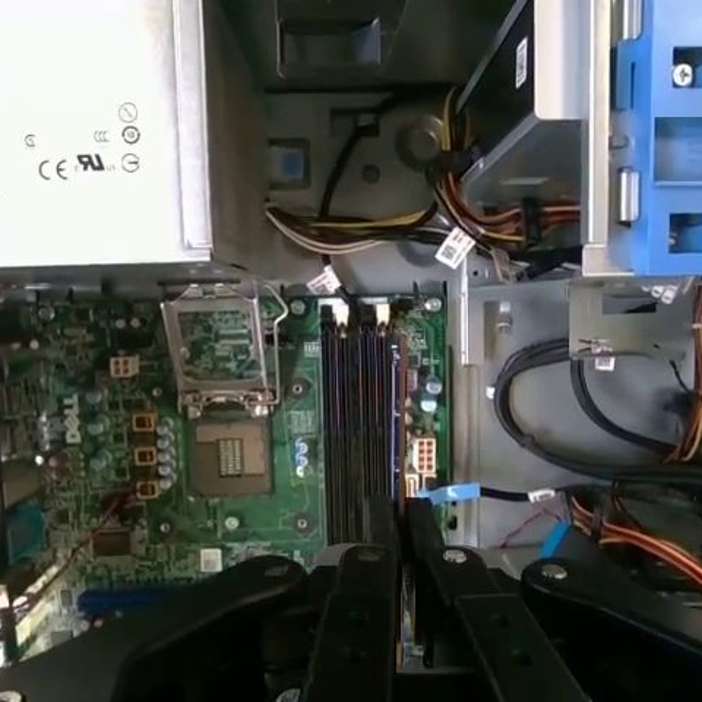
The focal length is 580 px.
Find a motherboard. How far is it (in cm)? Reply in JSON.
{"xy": [206, 432], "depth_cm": 30.7}
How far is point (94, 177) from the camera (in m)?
0.159
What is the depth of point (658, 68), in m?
0.150
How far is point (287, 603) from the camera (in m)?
0.104
